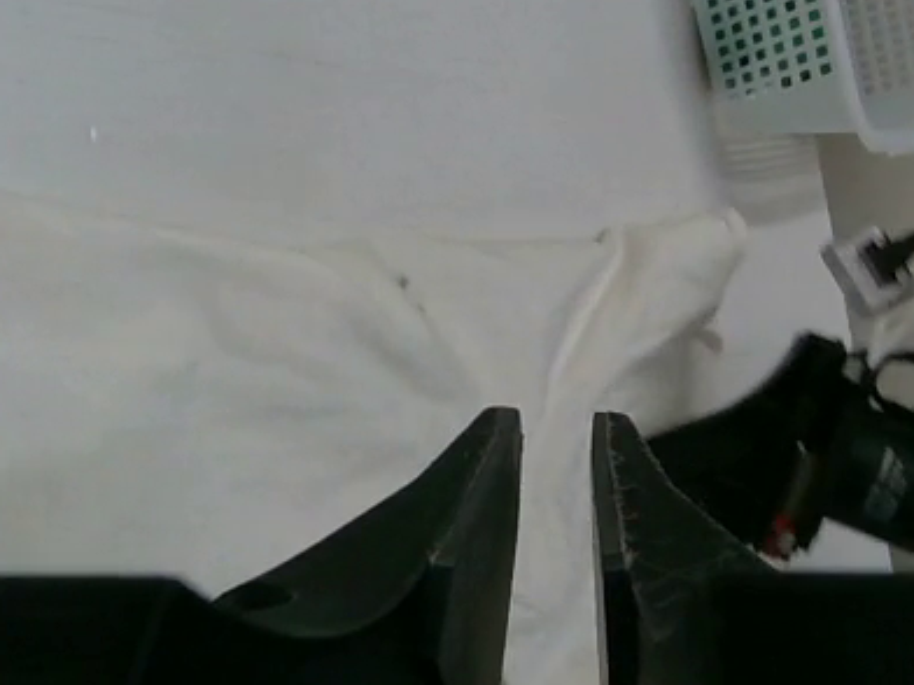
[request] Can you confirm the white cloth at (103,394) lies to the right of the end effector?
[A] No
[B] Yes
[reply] [A]
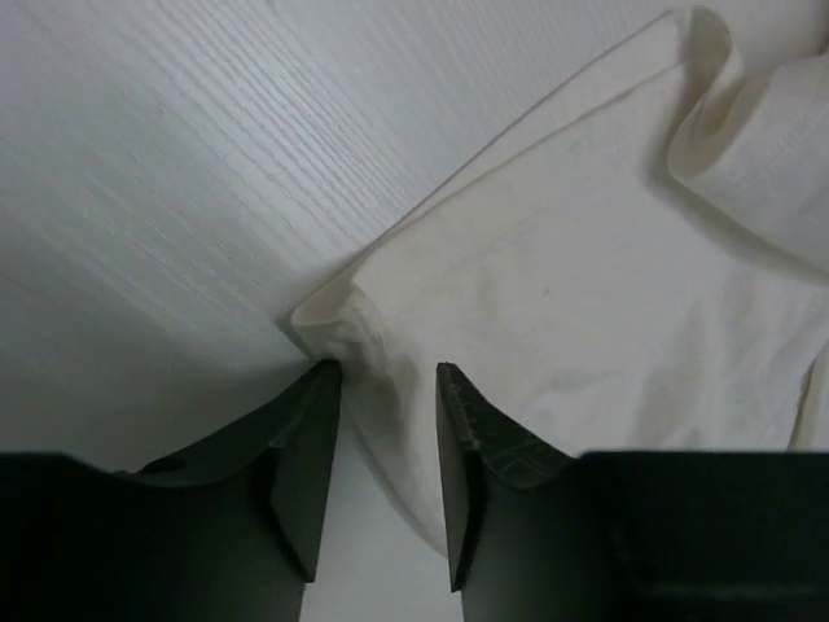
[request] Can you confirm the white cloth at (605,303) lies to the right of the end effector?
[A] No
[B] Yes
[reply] [B]
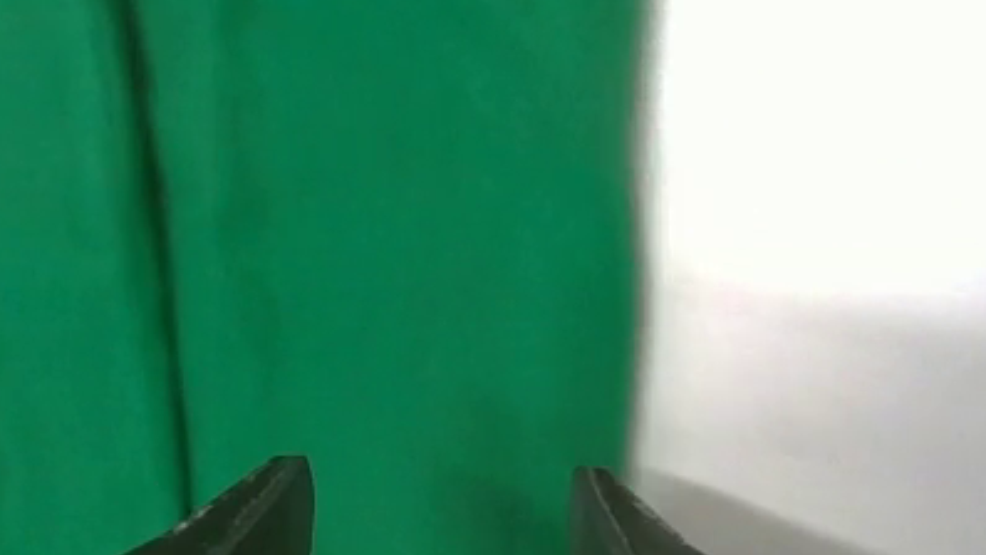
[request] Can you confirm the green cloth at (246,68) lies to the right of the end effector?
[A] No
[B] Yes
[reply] [A]
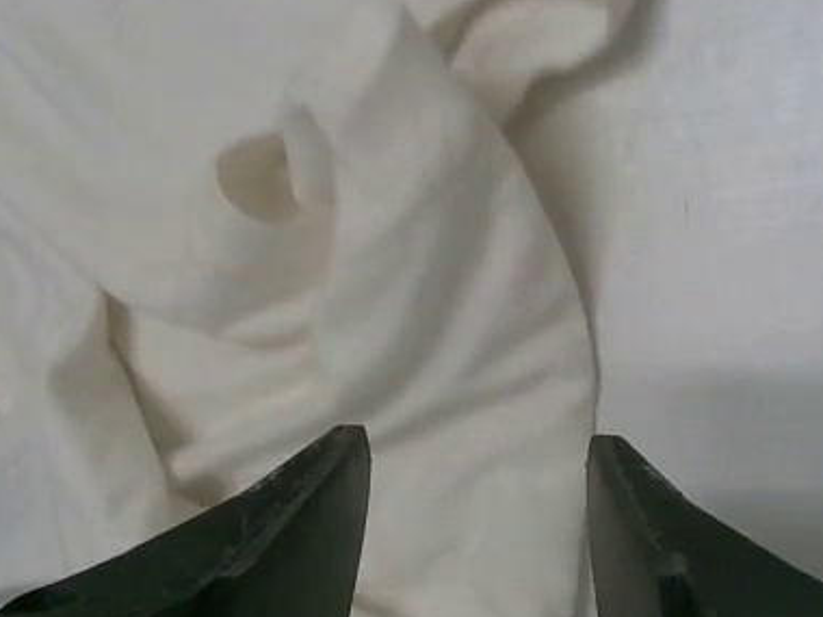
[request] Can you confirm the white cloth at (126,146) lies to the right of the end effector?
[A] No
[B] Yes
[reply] [A]
